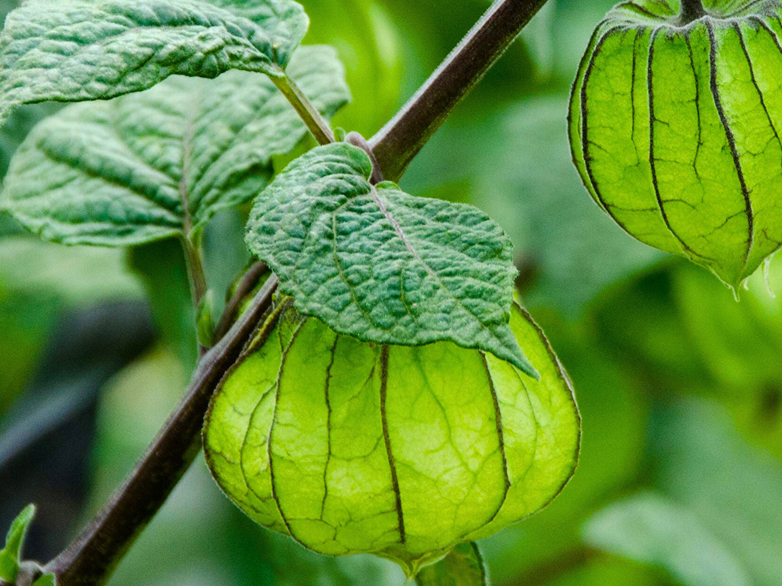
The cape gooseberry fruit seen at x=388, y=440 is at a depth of 0.195 m.
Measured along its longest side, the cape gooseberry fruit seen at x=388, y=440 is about 0.038 m.
